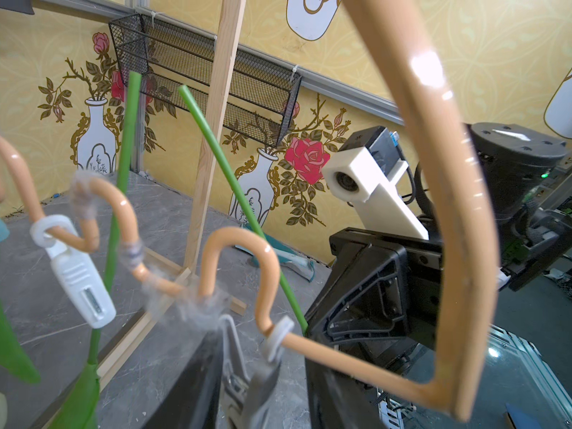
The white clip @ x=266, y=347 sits 17 millimeters from the gripper's fingertips.
